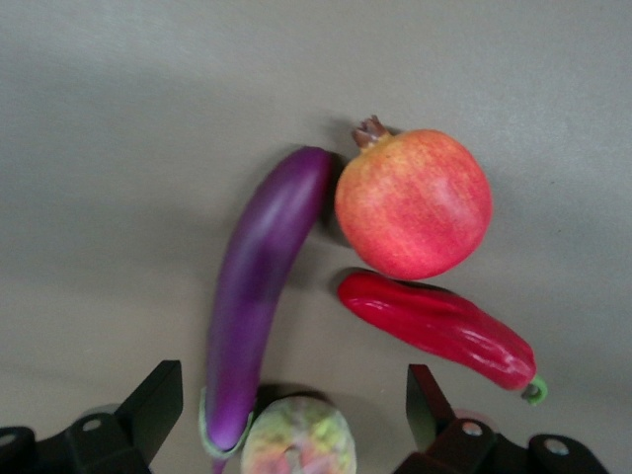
> Report the depth value at the purple eggplant at (259,296). A rough figure will do.
The camera is separated from the purple eggplant at (259,296) by 22 cm.
> Depth reading at the red fruit at (412,201)? A rough figure will do.
The red fruit at (412,201) sits 17 cm from the camera.
> Please determine how far apart the pinkish-orange fruit at (298,438) and the red chili at (439,328) are. A rough figure will do.
The pinkish-orange fruit at (298,438) and the red chili at (439,328) sit about 11 cm from each other.
> Say which is nearer to the lens: the spot at (200,451) or the pinkish-orange fruit at (298,438).
Of the spot at (200,451) and the pinkish-orange fruit at (298,438), the shallower in depth is the pinkish-orange fruit at (298,438).
> How far does the spot at (231,355) lie from the point of view of this shot? A rough figure will do.
The distance from the camera to the spot at (231,355) is 24 cm.
